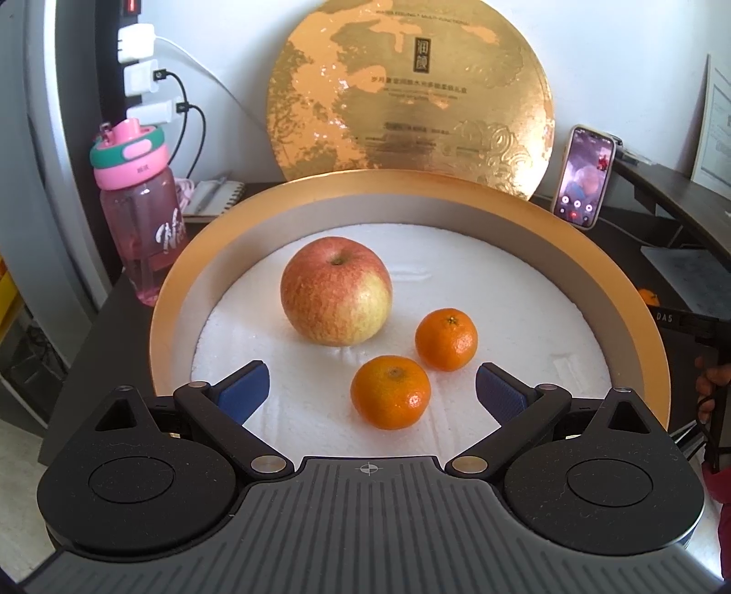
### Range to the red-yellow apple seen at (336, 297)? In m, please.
0.213

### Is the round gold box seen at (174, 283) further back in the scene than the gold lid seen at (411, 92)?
No.

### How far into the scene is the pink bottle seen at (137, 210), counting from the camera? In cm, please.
22.7

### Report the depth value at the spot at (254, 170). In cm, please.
49.7

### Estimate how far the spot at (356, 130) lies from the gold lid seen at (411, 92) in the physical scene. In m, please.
0.082

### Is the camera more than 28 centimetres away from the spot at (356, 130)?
Yes.

